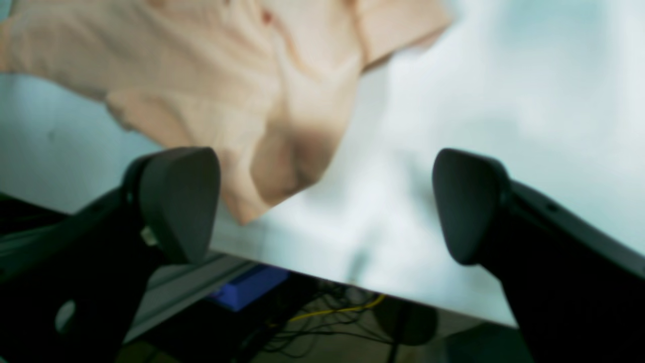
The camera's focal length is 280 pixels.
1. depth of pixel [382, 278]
17.9 centimeters.
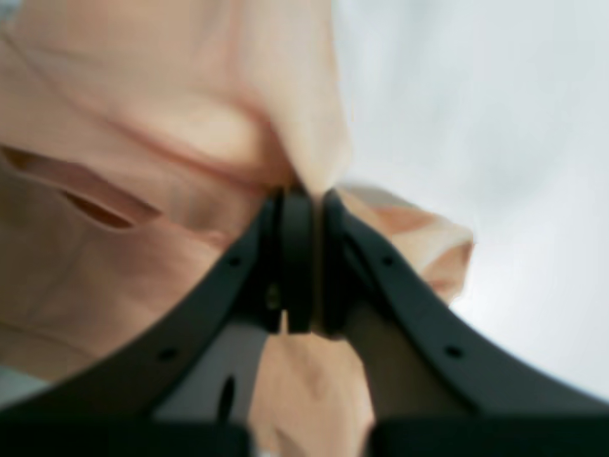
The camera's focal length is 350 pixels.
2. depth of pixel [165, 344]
6.1 centimeters.
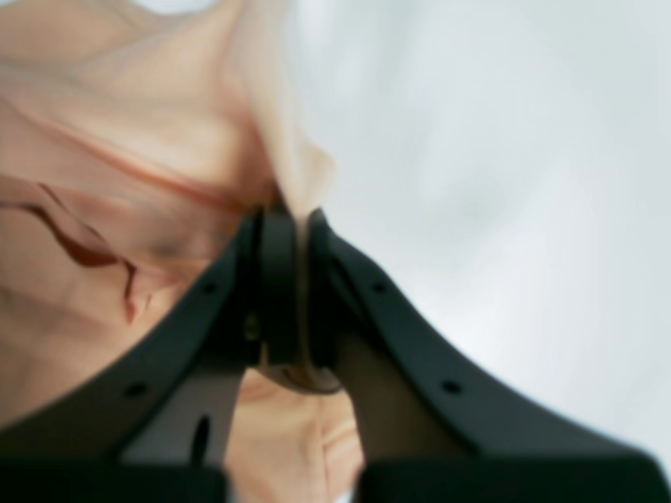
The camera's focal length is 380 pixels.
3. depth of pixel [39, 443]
4.4 centimeters.
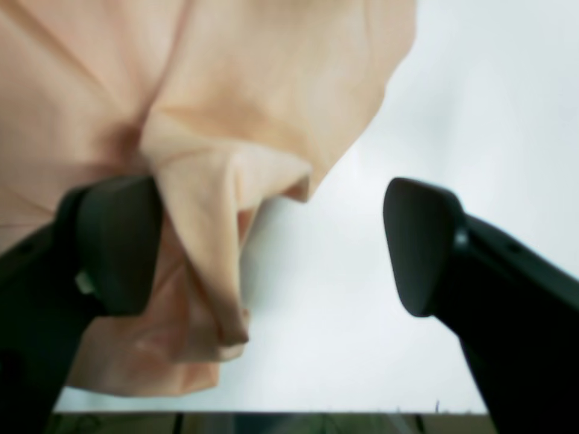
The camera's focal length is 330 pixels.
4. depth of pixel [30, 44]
13.4 centimeters.
